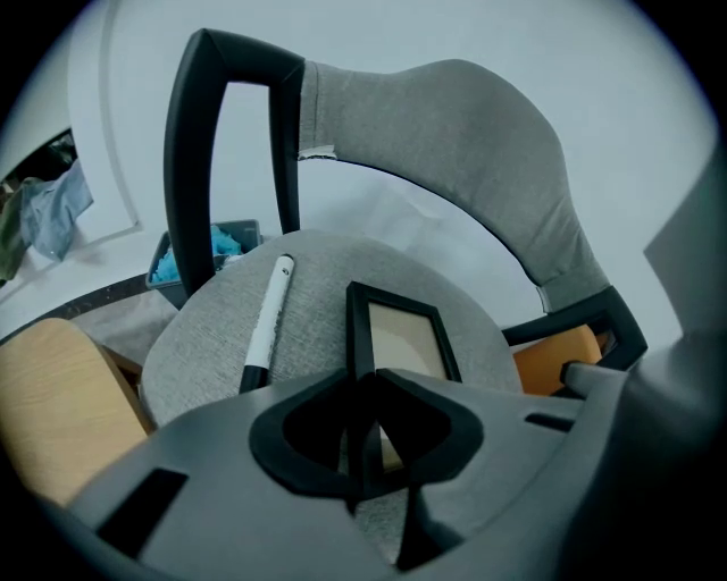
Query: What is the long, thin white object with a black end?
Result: It looks like a marker pen.
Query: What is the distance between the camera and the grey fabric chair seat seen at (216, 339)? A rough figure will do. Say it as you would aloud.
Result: ten centimetres
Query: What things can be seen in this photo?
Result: A grey chair with a black frame, a white marker, a small black frame, a bin with something blue in it, some clothes, and a gripper are in view.
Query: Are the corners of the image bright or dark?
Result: The corners are dark, as the wide-angle lens leaves black areas around the edge of the view.
